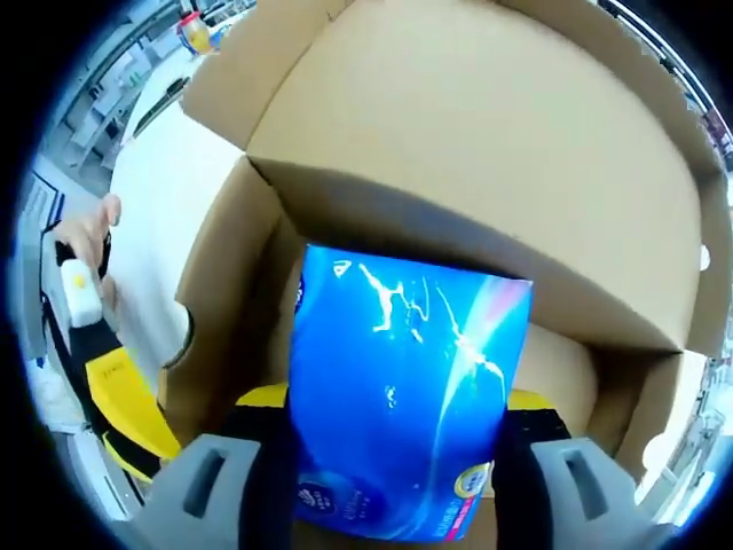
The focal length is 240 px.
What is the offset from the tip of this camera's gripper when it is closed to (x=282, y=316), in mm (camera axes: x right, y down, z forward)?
(-79, -31, 17)

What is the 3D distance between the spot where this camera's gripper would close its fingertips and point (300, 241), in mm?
103

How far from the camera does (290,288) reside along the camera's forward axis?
0.476 feet

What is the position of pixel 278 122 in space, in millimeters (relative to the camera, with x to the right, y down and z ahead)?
(-40, -59, 69)

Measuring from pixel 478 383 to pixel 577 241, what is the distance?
6.4cm

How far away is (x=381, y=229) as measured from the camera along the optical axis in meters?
0.098

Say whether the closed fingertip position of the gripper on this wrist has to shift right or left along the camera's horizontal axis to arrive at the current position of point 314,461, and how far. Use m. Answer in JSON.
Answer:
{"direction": "left", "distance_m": 0.039}

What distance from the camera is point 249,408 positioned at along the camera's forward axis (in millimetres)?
75

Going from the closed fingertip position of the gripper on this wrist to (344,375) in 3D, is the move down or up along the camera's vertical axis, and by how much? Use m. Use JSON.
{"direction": "up", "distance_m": 0.023}

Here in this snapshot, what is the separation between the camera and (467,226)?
7.2cm

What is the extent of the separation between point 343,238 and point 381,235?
0.030 m

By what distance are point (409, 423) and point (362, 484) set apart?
3.5cm

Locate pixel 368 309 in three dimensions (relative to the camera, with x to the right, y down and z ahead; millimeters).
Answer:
(-6, 10, 80)

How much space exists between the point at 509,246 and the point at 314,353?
75mm

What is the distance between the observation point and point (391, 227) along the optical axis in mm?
93

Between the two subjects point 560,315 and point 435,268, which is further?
point 560,315

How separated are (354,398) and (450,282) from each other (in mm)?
52

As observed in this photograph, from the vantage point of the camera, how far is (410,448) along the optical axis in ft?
0.237

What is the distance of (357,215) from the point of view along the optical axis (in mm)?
94

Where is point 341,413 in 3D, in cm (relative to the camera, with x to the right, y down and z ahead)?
(-1.6, 4.7, 7.4)

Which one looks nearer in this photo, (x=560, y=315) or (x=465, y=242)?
(x=465, y=242)

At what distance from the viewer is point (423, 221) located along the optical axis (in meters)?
0.080

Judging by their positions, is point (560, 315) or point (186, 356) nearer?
point (186, 356)

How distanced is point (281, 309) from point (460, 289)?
0.114m

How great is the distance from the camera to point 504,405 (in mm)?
76
